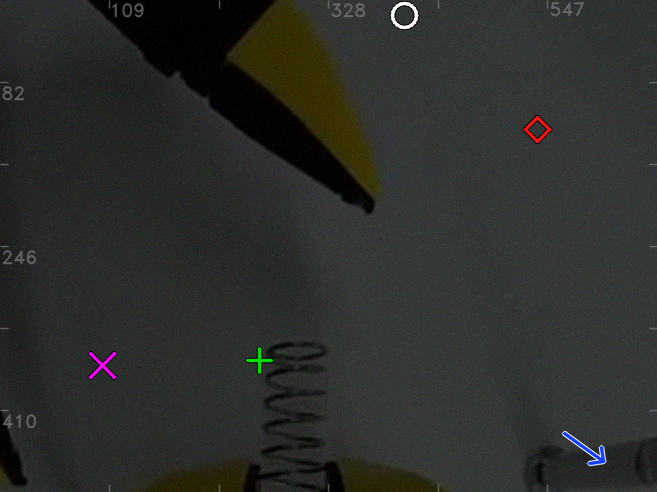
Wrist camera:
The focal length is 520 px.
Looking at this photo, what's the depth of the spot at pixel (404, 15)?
223 mm
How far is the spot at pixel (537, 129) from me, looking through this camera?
202 mm
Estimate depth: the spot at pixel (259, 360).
153 mm
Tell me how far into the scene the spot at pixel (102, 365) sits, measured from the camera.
146 mm
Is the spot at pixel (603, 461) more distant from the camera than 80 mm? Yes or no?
yes
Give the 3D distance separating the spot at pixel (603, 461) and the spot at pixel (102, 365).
146 mm
